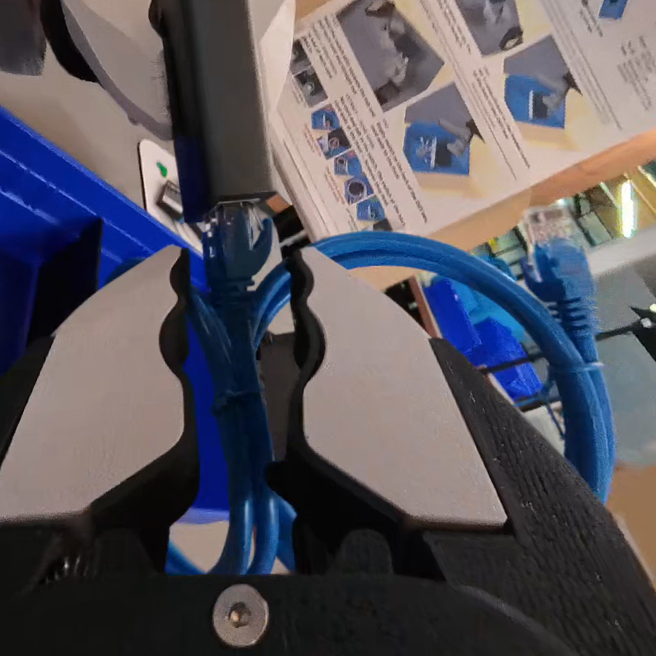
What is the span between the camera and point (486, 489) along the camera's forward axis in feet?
0.242

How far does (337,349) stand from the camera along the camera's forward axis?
0.094 metres

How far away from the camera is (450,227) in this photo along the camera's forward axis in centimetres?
55.3

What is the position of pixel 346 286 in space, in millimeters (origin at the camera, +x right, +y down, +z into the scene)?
(3, -10, 111)

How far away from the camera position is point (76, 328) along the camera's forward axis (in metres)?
0.089

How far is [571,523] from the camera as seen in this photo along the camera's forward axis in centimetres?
7.2

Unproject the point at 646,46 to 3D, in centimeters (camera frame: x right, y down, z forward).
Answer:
(31.1, -28.8, 51.9)

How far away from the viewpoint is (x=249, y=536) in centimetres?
12.1

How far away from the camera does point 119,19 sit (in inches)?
4.56

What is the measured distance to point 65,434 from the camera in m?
0.070

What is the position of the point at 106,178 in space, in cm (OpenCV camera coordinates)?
(-24.5, -16.6, 47.7)

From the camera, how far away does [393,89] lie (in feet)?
1.727

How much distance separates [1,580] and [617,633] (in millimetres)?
70
